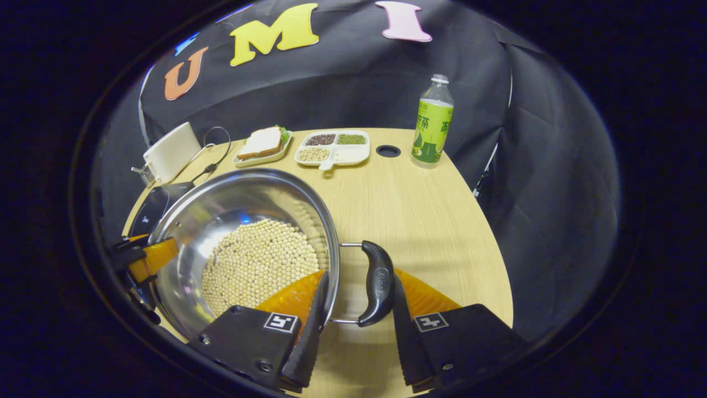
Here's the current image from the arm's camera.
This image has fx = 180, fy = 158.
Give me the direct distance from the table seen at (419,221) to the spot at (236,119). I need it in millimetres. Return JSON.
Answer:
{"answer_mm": 760}
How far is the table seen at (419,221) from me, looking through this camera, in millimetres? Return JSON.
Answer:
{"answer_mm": 252}
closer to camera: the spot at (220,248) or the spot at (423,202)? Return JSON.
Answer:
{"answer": "spot at (220,248)"}
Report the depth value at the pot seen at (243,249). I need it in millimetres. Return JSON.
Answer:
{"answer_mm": 193}
